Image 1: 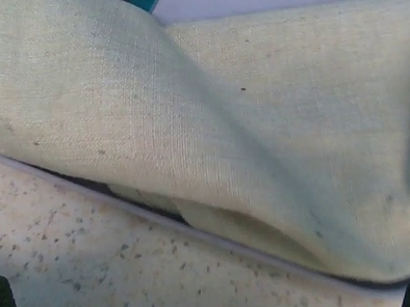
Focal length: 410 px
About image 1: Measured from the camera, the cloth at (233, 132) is 15.2 centimetres away.
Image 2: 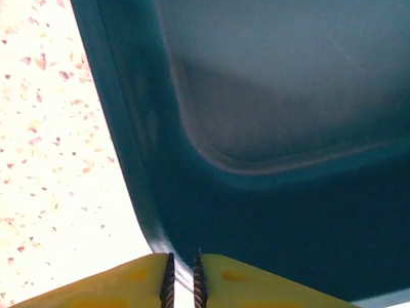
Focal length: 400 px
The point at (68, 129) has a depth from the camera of 15.5 centimetres.
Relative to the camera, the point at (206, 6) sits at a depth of 14.4 centimetres.
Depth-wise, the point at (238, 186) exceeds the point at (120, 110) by 6.8 centimetres.
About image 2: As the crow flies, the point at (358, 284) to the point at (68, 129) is 11.6 centimetres.
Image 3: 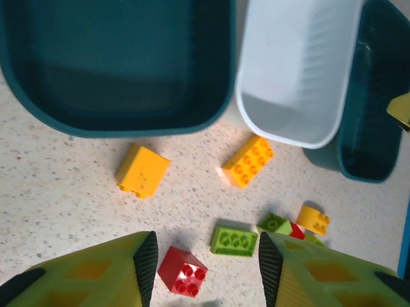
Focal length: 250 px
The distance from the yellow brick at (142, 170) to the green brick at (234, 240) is 16.2 centimetres.
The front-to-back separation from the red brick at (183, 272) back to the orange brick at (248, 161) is 5.1 centimetres.
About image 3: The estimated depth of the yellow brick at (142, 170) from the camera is 21.9 centimetres.
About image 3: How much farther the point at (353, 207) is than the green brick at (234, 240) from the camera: 14.7 centimetres.
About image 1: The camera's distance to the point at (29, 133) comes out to 15.6 centimetres.
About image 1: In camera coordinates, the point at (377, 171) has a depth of 15.6 centimetres.
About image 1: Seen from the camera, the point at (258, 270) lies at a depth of 16.4 centimetres.
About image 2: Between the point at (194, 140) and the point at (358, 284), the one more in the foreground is the point at (358, 284).
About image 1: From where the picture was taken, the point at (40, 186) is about 18.7 centimetres away.
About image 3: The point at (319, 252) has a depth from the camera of 7.2 centimetres.
